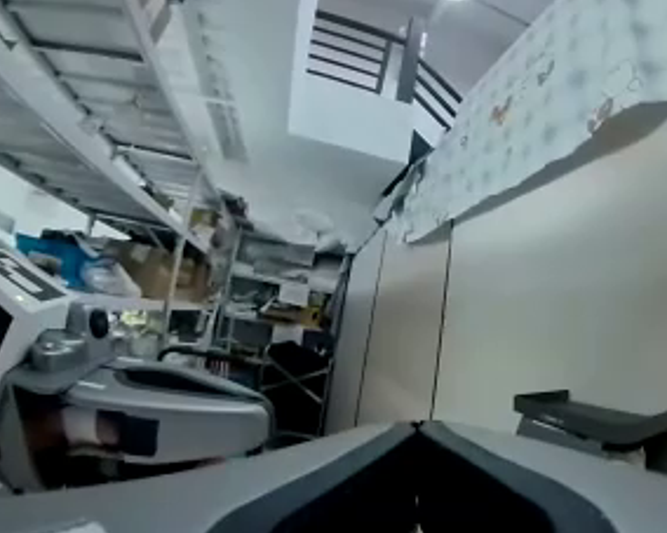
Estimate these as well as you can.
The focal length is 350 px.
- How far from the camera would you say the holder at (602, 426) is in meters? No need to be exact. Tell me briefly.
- The depth is 0.26 metres.
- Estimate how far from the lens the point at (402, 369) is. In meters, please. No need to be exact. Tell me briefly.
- Close to 1.18 metres.
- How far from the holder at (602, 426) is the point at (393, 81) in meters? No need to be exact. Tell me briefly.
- The distance is about 3.73 metres.
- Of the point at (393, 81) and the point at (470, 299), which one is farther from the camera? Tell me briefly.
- The point at (393, 81) sits farther back.
